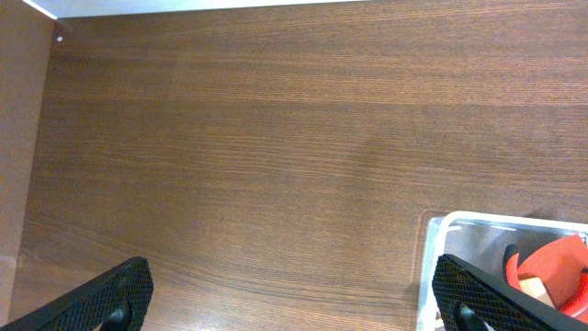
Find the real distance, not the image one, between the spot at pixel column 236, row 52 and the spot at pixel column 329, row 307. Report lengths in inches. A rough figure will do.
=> 15
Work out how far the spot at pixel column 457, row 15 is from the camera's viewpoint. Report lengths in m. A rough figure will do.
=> 0.39
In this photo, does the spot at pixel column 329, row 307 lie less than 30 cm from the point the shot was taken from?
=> Nope.
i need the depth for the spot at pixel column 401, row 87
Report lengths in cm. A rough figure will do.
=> 40
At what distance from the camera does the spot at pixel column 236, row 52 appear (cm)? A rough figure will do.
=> 45
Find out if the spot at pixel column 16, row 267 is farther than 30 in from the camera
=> Nope.
